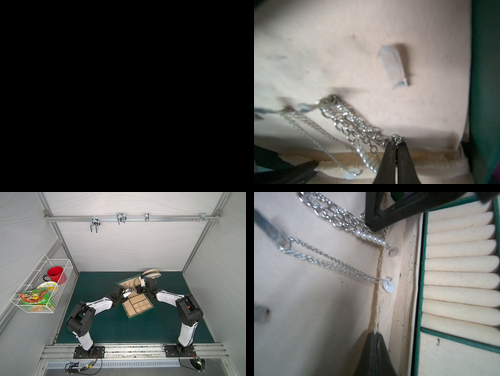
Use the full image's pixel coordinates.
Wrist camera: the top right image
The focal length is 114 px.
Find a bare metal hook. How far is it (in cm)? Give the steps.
Position in the image: (393, 66)
Edges: (385, 46), (401, 87)
Apparent span = √((401 − 385)² + (87 − 46)²) = 44 px
True span ≈ 2.1 cm
Distance = focal length × true span / apparent span = 114 × 2.1 / 44 = 5.4 cm
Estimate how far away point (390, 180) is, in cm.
6.1
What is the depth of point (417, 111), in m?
0.07
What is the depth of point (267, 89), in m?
0.07
